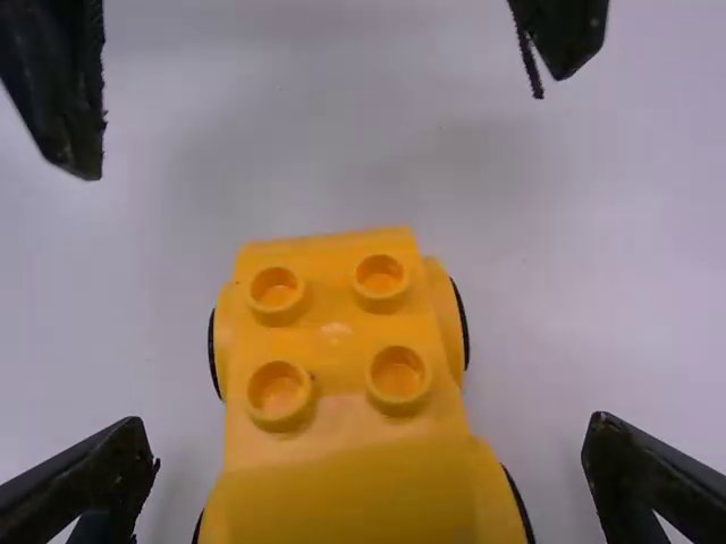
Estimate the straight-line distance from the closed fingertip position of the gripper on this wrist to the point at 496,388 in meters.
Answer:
0.046

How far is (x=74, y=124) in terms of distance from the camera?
0.079 meters

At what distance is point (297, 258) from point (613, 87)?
0.199m

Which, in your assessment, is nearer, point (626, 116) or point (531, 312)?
point (531, 312)

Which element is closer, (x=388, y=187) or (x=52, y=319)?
(x=52, y=319)

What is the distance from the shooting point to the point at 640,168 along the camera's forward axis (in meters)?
0.173

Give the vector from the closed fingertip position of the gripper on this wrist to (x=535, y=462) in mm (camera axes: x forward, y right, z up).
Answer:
(17, 43, -12)

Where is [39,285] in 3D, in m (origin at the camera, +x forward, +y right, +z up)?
(0.150, -0.111, -0.003)

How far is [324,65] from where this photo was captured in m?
0.225

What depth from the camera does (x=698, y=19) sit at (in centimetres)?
23.9

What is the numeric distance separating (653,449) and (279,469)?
0.061 m

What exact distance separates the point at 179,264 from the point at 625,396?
0.144m

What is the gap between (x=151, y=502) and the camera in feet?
0.359

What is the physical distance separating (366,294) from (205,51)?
22.4 cm

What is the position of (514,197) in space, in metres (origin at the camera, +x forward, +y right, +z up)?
(0.166, 0.056, 0.030)

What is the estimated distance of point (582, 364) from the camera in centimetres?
12.7

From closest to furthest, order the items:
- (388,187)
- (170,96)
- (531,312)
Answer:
1. (531,312)
2. (388,187)
3. (170,96)

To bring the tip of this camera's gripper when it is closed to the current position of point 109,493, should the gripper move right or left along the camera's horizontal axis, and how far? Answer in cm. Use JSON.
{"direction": "left", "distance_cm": 4.8}

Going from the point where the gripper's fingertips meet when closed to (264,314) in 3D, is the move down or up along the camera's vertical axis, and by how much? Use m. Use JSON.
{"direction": "up", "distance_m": 0.029}

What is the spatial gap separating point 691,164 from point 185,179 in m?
0.201

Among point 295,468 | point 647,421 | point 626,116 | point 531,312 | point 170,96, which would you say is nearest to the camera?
point 295,468

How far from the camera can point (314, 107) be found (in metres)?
0.204

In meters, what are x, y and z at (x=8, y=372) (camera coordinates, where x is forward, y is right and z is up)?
(0.131, -0.106, -0.028)

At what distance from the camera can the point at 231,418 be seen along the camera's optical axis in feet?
0.220

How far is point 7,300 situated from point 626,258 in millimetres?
207

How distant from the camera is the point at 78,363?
0.434 feet

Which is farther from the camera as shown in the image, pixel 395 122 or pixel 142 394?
pixel 395 122
